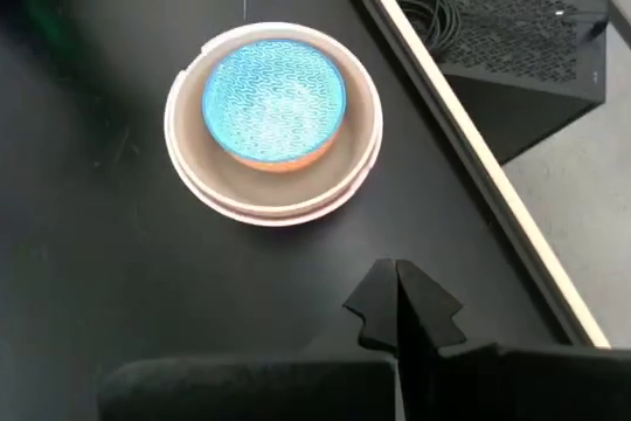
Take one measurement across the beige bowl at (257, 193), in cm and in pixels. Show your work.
True span: about 17.4 cm
Opposite edges: (206, 197), (340, 44)
Span in the image = sqrt((340 - 206)^2 + (197 - 44)^2) = 203 px
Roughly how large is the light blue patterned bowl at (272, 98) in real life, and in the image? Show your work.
True span: about 11.8 cm
Opposite edges: (202, 105), (345, 105)
Span in the image = 345 - 202 = 143 px
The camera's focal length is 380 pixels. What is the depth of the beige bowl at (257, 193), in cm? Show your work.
Distance from the camera = focal length * true span / span in the image = 380 * 17.4 / 203 = 32.6 cm
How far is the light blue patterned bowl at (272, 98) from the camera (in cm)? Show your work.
Distance from the camera = focal length * true span / span in the image = 380 * 11.8 / 143 = 31.4 cm
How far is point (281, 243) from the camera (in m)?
0.407
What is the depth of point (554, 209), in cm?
132.3
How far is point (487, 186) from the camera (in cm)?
43.3
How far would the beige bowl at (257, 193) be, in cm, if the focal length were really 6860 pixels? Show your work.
Distance from the camera = focal length * true span / span in the image = 6860 * 17.4 / 203 = 588.0 cm
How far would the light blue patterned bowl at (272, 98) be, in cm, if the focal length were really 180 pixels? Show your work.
Distance from the camera = focal length * true span / span in the image = 180 * 11.8 / 143 = 14.9 cm
